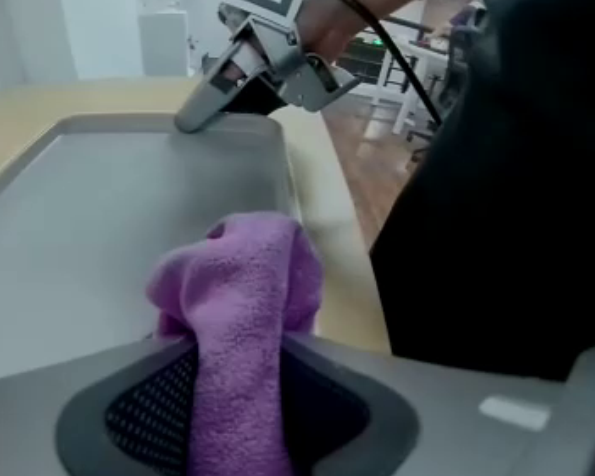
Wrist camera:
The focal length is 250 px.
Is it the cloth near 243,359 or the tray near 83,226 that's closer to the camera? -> The cloth.
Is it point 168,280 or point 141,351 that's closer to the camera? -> Point 141,351.
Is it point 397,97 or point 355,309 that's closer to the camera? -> Point 355,309.
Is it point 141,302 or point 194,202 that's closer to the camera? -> Point 141,302.
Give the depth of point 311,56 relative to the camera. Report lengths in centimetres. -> 20.5 cm.
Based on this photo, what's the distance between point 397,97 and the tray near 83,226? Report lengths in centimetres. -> 369.9 cm.
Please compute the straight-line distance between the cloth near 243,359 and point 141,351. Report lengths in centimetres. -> 3.8 cm.
